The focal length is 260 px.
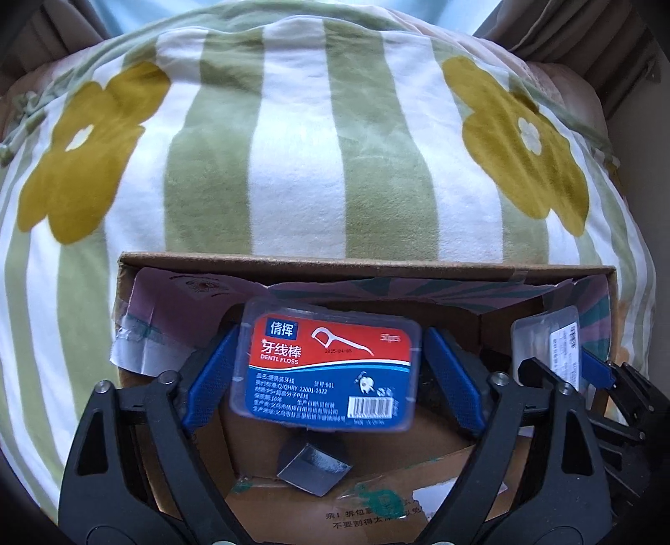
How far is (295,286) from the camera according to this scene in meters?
0.101

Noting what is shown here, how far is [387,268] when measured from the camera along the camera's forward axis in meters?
0.084

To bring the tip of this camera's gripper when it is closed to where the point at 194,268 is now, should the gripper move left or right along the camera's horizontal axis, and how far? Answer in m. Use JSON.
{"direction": "left", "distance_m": 0.051}

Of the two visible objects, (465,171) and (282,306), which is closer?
(282,306)

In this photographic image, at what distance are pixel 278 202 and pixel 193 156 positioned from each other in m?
0.082

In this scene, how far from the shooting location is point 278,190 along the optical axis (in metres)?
0.169

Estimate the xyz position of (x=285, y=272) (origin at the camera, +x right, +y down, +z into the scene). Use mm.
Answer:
(-16, 1, 88)

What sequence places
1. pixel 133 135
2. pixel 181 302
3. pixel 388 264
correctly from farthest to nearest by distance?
pixel 133 135
pixel 181 302
pixel 388 264

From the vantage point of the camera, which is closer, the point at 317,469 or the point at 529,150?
the point at 317,469

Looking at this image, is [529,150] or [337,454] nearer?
[337,454]

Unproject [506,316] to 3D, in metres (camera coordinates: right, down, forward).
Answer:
(0.154, 0.043, 0.190)

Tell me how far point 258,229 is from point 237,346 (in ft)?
0.297

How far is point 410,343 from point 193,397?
0.280 feet

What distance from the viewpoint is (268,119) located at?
18.0 centimetres

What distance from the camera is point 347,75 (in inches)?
8.02

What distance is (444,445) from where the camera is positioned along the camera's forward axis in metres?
0.165

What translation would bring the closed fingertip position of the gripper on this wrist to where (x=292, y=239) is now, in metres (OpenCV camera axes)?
(-0.027, -0.054, 0.039)

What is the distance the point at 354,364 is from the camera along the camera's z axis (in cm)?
9.5

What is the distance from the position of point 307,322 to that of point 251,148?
0.141 meters

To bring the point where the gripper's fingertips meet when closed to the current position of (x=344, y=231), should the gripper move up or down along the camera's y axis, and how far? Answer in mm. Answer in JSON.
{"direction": "up", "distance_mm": 60}

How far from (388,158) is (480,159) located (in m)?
0.103

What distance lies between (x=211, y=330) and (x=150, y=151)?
15.9cm

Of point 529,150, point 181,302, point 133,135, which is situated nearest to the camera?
point 181,302

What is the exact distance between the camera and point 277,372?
9.1cm

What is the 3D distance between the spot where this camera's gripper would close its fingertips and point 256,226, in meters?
0.090

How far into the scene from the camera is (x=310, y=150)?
0.177 meters

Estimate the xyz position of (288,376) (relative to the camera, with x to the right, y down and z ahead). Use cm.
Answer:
(-1.7, 4.1, 9.1)
